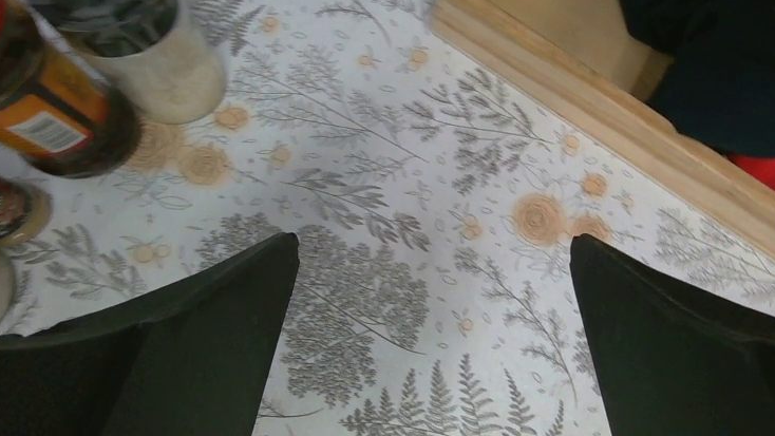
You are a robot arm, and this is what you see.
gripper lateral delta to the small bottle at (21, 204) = 24.3 cm to the left
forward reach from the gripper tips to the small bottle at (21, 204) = 8.0 cm
